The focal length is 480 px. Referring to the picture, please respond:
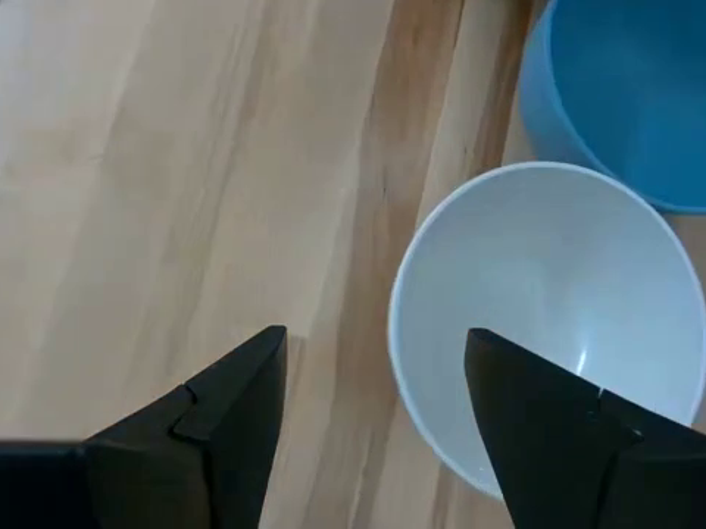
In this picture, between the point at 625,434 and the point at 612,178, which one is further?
the point at 612,178

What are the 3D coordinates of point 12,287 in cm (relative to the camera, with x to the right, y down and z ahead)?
(-17.5, 1.2, 23.8)

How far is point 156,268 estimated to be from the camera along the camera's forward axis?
25.2 cm

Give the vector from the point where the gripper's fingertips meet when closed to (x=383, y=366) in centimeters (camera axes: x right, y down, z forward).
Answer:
(0.9, 3.7, 15.7)

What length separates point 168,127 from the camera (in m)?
0.26

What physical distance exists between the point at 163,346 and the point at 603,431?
0.751ft

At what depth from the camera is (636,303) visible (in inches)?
10.19

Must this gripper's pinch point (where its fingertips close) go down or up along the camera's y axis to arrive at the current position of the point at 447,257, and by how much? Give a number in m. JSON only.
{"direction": "up", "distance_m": 0.024}

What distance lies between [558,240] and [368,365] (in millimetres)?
125

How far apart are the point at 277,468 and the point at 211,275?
109 millimetres

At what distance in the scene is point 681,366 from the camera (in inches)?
9.30

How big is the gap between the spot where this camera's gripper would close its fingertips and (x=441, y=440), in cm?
12.0

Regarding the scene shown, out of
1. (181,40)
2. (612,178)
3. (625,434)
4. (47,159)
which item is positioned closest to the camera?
(625,434)

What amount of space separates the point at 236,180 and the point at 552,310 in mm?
199

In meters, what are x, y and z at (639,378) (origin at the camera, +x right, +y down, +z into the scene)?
(0.149, 0.059, 0.249)

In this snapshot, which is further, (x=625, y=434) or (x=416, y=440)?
(x=416, y=440)

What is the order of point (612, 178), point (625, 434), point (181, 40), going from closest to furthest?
point (625, 434), point (612, 178), point (181, 40)

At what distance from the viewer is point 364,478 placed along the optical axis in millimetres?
257

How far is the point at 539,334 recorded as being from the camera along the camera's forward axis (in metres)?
0.28

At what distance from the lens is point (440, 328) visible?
0.27 m

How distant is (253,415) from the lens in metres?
0.08

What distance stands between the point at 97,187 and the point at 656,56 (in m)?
0.34

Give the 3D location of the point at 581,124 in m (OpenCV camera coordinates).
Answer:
(0.138, -0.085, 0.291)

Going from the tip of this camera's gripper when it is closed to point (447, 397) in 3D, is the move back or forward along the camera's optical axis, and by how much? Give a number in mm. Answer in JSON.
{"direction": "forward", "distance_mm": 148}

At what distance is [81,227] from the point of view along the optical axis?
247 millimetres
